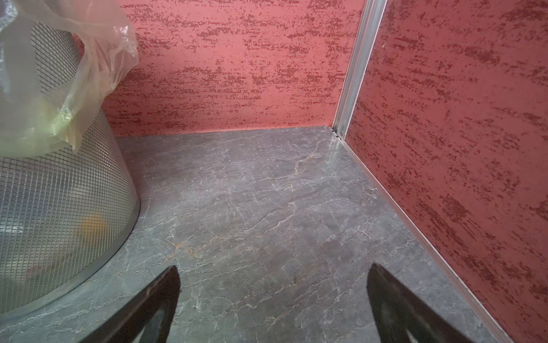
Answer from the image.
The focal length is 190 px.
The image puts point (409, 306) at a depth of 0.067 m.
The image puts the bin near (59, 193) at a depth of 0.187 m.
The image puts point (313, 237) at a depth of 0.291 m.
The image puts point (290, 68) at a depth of 0.472 m.
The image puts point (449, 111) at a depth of 0.301 m.
